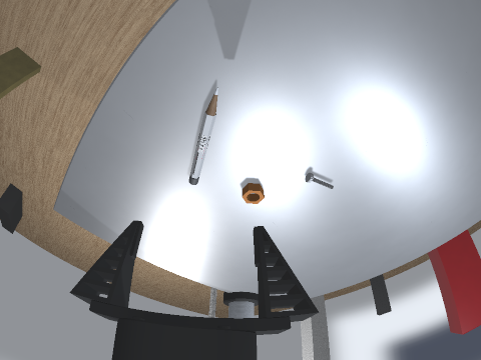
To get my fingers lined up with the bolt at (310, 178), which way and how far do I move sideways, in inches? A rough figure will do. right by 4 in
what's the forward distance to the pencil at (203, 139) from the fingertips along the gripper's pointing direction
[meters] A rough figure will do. about 0.07 m
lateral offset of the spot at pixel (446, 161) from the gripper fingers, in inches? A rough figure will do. right by 11 in
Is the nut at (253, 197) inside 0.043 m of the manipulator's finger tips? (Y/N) N
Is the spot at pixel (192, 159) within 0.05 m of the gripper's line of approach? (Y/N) Y
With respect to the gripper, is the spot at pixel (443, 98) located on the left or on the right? right
